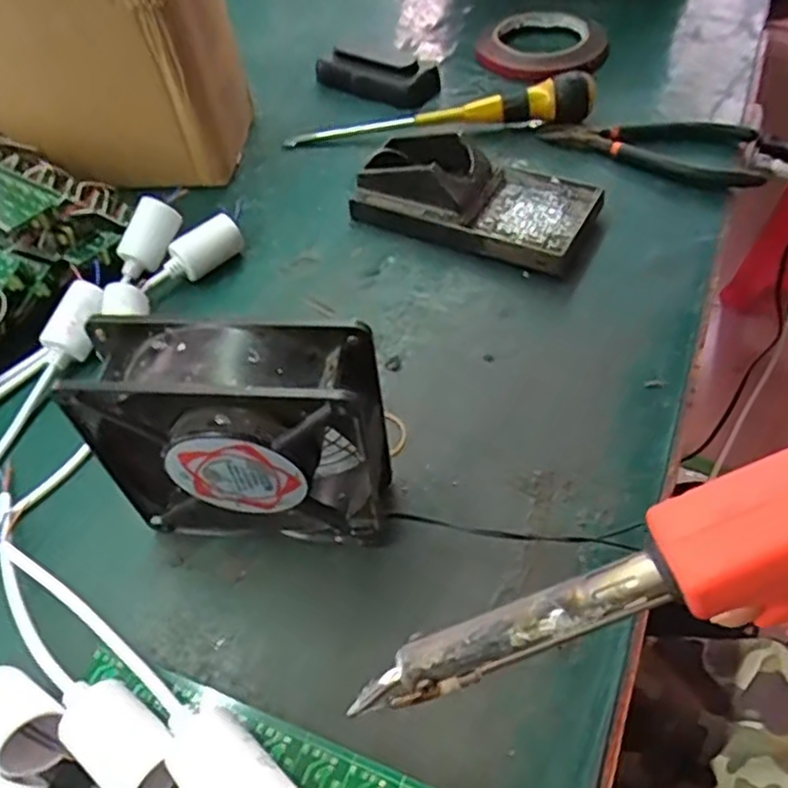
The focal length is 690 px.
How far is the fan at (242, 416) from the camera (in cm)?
30.8
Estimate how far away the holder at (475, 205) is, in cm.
47.1
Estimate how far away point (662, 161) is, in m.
0.48
